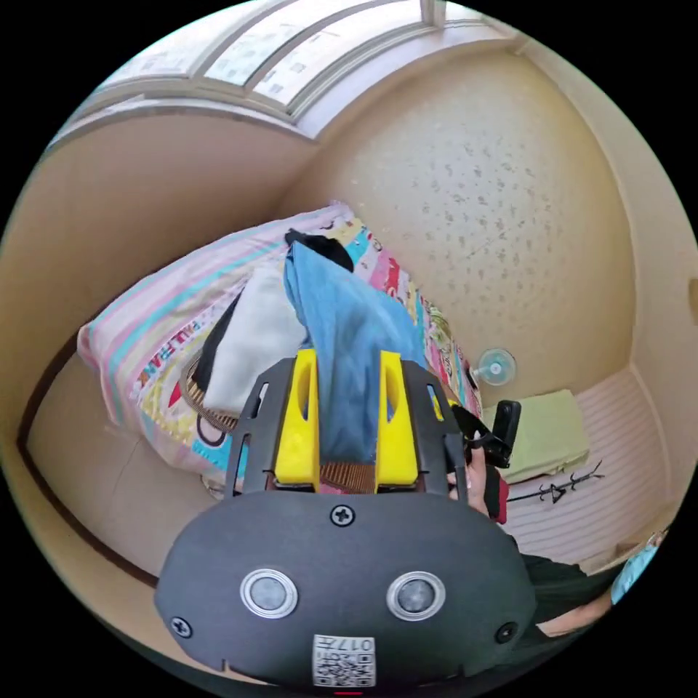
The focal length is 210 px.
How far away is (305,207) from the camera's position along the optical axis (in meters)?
1.431

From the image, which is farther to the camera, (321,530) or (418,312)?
(418,312)

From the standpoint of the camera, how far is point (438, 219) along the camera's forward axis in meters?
1.289

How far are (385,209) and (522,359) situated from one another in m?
2.123

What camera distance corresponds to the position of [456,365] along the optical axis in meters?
1.733

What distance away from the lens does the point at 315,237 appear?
2.410ft

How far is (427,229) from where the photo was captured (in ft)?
4.478

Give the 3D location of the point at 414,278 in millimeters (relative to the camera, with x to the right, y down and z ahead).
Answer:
(555, -672, 1660)

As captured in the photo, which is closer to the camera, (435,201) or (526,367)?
(435,201)

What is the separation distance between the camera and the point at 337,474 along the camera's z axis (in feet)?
1.519

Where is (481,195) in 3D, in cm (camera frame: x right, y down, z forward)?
(98.3, -119.0, 105.9)

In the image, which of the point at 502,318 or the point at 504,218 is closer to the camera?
the point at 504,218

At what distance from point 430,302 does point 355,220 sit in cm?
96.9

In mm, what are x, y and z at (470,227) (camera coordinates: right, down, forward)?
(939, -992, 1252)

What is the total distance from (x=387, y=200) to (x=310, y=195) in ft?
2.044

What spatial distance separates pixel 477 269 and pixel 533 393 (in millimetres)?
1966

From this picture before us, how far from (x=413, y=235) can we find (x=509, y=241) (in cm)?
81.7

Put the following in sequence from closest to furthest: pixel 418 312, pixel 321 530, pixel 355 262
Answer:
1. pixel 321 530
2. pixel 355 262
3. pixel 418 312

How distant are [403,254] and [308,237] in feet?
3.583

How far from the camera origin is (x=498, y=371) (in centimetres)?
170.1

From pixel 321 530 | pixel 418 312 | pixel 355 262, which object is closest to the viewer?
pixel 321 530

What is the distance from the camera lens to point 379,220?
140.4 centimetres

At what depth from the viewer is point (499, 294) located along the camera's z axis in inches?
60.14
